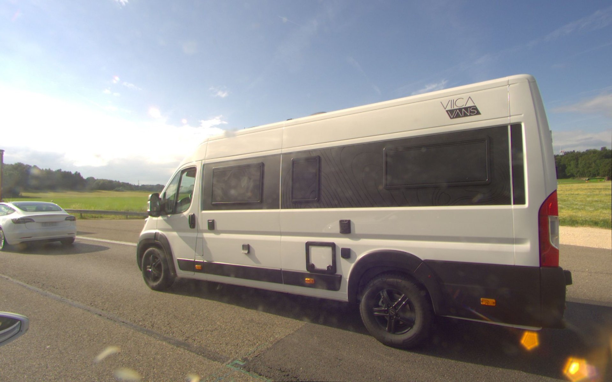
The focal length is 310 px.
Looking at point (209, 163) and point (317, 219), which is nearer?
point (317, 219)

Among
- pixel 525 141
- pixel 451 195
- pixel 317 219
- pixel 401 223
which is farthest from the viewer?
pixel 317 219

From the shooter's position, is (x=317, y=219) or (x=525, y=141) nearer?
(x=525, y=141)

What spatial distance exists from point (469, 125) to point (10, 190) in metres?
22.1

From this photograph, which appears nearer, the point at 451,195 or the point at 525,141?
the point at 525,141

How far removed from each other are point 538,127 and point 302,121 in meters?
2.35

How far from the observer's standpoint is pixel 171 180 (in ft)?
16.7

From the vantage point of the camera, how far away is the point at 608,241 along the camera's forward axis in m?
11.2

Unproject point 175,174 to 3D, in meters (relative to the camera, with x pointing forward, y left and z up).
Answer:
(5.05, 2.10, 0.34)

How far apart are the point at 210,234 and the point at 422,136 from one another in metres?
3.07

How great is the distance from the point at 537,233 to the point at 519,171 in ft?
1.65

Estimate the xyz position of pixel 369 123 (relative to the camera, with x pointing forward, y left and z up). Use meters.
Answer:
(3.34, -0.67, 0.75)

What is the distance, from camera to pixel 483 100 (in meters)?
2.82

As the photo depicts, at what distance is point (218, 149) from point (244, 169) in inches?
26.3

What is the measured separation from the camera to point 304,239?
3.66 m

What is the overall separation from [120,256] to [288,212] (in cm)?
662

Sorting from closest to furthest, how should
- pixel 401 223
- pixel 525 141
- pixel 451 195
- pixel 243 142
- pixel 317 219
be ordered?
pixel 525 141 → pixel 451 195 → pixel 401 223 → pixel 317 219 → pixel 243 142

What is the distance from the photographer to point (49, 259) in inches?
308

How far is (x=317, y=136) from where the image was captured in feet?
12.0

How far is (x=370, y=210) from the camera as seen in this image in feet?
10.6

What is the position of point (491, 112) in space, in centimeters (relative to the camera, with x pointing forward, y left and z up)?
(276, -163, 72)

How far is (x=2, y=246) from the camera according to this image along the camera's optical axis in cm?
922

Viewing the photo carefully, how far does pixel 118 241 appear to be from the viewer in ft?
36.9
